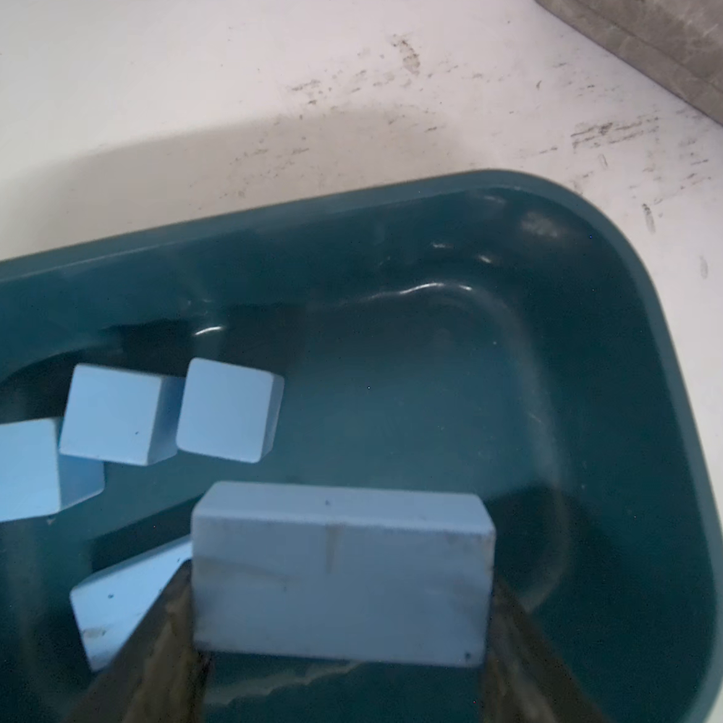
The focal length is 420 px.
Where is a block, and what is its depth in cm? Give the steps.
Location: (355, 575)
Edges: (193, 566), (491, 582)
Size in pixels = sqrt((491 - 193)^2 + (582 - 566)^2) = 298 px
Real size: about 5.9 cm
Depth = focal length * real size / size in pixels = 420 * 5.9 / 298 = 8.3 cm
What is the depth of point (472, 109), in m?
0.195
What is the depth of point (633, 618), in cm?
13.6
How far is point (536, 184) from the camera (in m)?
0.124
